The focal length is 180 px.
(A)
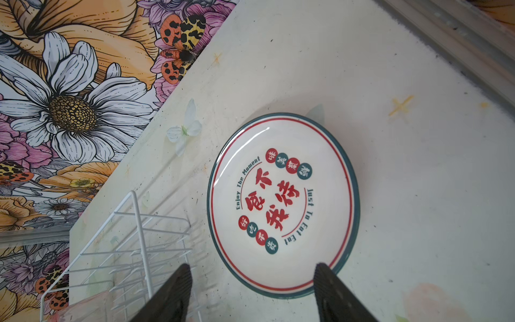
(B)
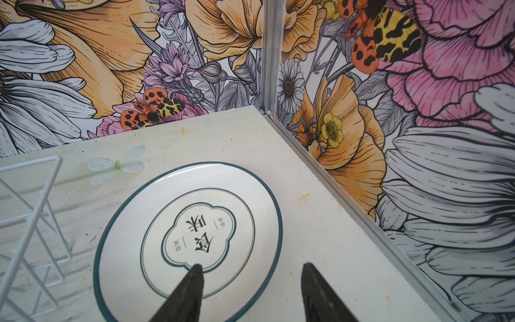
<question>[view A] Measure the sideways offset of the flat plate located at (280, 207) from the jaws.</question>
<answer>1.5 inches to the right</answer>
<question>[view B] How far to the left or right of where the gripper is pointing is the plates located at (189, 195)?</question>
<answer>3.4 inches to the left</answer>
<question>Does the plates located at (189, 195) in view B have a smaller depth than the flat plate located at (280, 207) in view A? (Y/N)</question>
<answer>N</answer>
